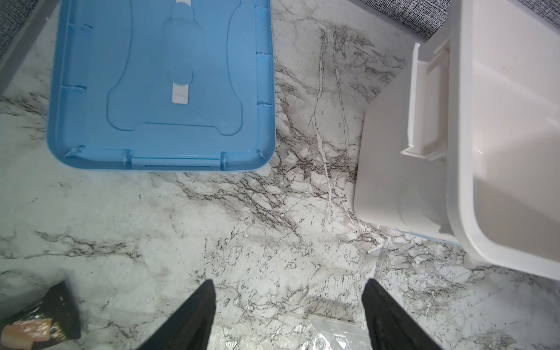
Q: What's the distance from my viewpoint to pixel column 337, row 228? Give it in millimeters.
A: 292 millimeters.
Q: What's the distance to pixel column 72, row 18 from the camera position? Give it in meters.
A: 0.234 meters.
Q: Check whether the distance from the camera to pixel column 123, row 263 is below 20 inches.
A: Yes.
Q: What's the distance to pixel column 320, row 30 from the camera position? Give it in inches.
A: 13.3 inches.
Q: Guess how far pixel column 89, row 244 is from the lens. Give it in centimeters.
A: 21.3 centimeters.
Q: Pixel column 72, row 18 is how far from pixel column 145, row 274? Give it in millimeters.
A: 296 millimeters.
